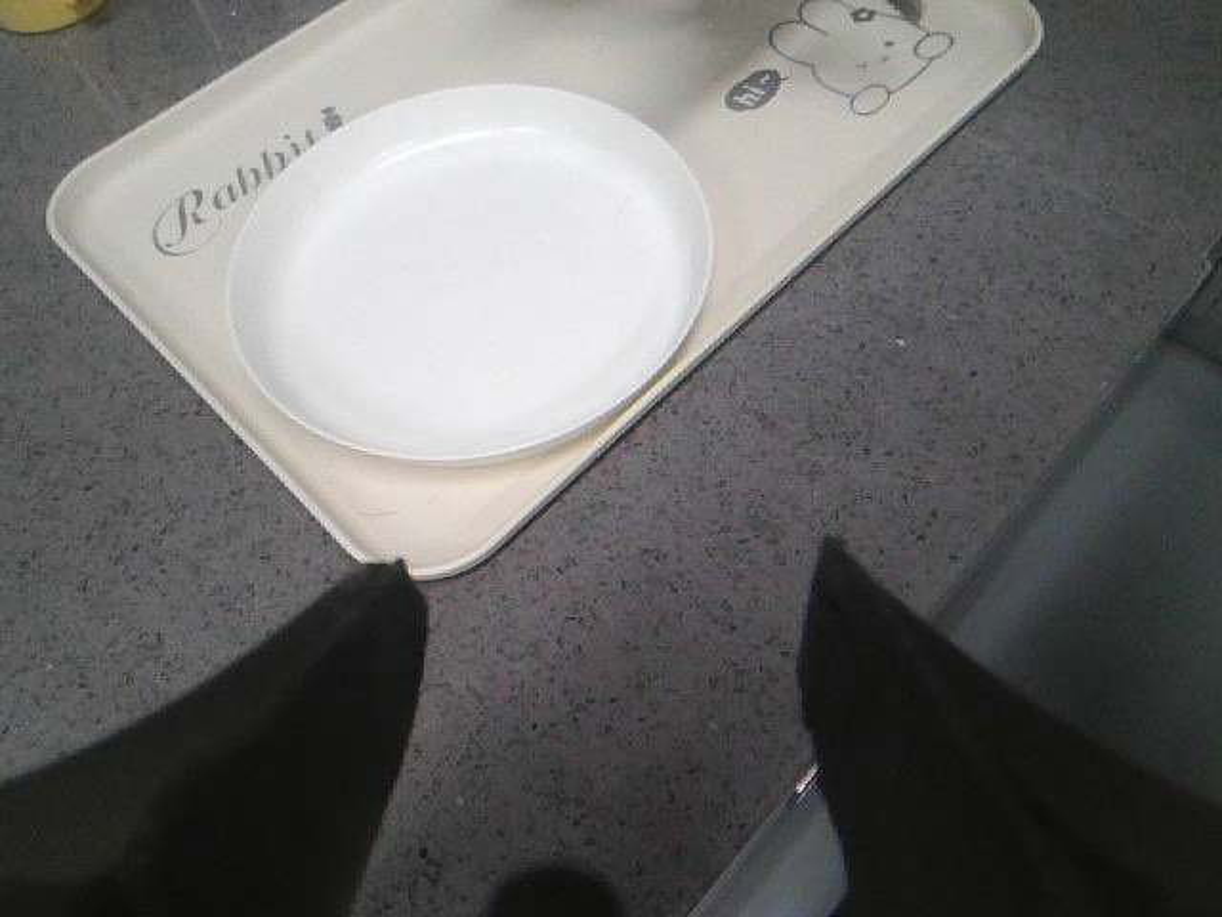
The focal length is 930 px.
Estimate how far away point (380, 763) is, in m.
0.106
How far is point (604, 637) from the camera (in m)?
0.295
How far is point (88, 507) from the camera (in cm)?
33.3
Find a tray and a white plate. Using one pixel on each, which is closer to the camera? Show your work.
Tray: pixel (799, 106), depth ≈ 41.2 cm
White plate: pixel (472, 272), depth ≈ 37.2 cm
Compare the depths: 37.2 < 41.2
Closer: white plate
